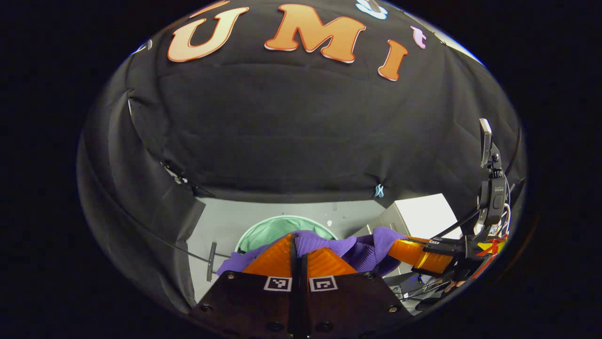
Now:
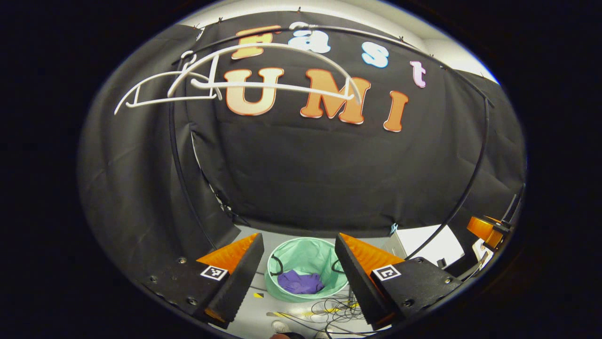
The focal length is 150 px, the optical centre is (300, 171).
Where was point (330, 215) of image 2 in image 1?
[307, 177]
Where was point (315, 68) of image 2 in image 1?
[293, 3]
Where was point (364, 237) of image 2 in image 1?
[346, 200]
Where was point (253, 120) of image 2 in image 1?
[198, 64]
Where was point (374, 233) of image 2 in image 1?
[358, 195]
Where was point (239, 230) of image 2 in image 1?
[203, 204]
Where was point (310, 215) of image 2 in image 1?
[282, 178]
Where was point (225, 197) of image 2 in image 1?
[178, 166]
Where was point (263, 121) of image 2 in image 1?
[211, 62]
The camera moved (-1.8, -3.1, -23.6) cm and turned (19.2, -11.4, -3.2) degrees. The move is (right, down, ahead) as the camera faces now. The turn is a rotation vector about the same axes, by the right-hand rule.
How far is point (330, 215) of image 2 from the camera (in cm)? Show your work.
Match in image 1: (307, 177)
Lens distortion: too large to triangulate
Depth ≈ 110.8 cm
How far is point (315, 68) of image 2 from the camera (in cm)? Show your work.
Match in image 1: (293, 3)
Lens distortion: too large to triangulate
Depth ≈ 60.9 cm
